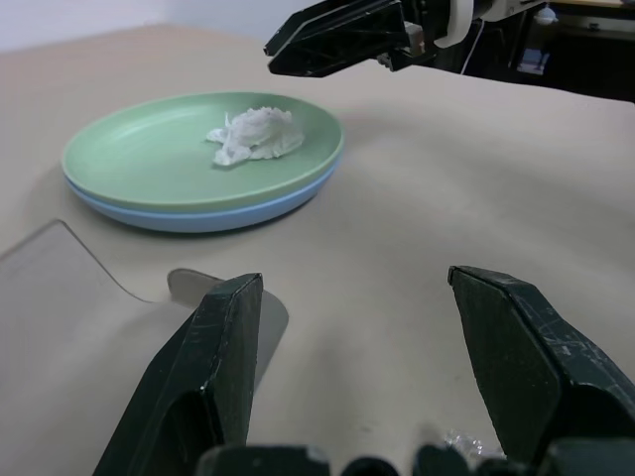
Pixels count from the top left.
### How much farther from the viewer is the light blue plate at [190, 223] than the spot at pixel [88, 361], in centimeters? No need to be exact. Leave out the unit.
6

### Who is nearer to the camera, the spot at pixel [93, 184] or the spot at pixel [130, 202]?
spot at pixel [130, 202]

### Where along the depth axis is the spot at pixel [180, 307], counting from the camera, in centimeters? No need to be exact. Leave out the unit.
19

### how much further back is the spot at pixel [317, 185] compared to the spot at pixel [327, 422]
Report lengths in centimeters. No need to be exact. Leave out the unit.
10

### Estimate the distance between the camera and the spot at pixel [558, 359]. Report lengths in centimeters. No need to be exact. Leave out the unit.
6

